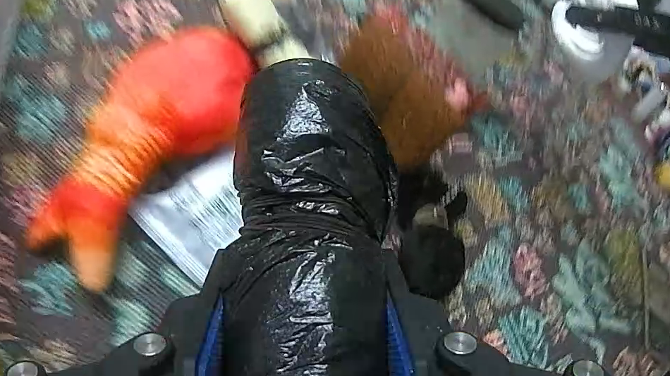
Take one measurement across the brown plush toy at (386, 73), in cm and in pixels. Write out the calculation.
True size ≈ 10.5 cm
Edges: (350, 37), (450, 137)
Size in the image = √((450 − 350)² + (137 − 37)²) = 141 px
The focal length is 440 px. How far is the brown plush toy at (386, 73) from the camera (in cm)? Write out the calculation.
Distance from the camera = focal length × true size ÷ size in the image = 440 × 10.5 ÷ 141 = 32.8 cm
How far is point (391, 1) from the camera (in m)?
0.536
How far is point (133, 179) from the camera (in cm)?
22.1
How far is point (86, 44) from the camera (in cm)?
31.0
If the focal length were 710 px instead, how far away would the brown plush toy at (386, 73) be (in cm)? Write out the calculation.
Distance from the camera = focal length × true size ÷ size in the image = 710 × 10.5 ÷ 141 = 52.9 cm
